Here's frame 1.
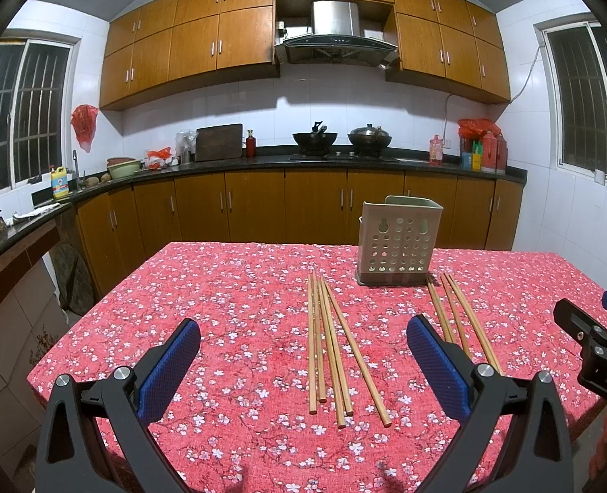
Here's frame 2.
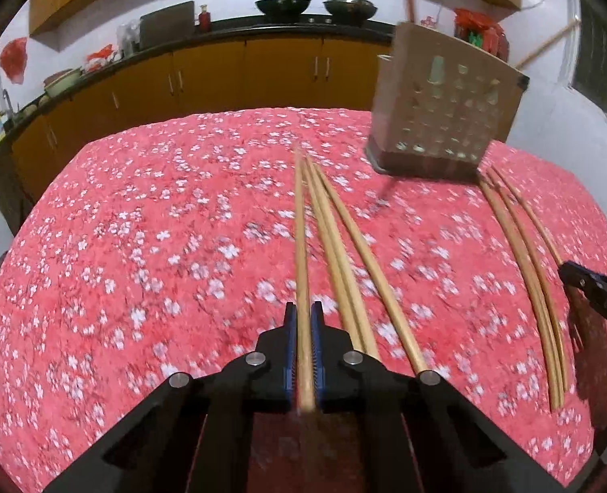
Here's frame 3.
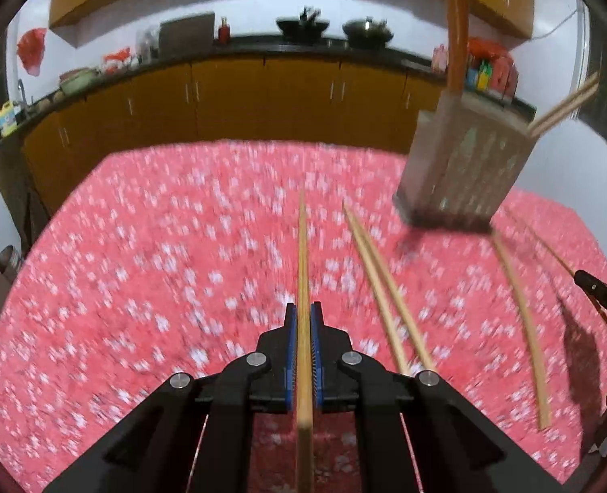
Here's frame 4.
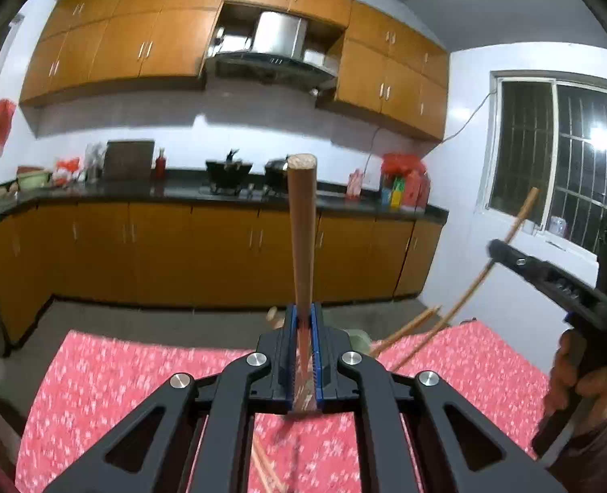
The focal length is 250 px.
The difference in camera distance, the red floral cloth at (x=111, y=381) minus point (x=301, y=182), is 9.0 inches.
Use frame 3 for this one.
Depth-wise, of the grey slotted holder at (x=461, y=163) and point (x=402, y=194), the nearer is the grey slotted holder at (x=461, y=163).
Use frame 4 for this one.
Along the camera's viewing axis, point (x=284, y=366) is 3.0 inches out.
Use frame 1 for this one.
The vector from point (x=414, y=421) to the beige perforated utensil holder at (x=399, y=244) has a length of 10.5 inches.
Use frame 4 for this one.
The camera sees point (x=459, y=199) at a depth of 67.8 inches.
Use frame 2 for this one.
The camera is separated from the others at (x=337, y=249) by 5.9 inches.
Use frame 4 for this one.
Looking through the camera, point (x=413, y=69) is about 58.9 inches away.
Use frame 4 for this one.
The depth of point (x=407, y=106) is 63.5 inches.
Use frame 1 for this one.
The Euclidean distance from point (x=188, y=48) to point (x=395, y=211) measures 76.4 inches.
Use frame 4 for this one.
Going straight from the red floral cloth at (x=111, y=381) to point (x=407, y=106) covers 87.1 inches.
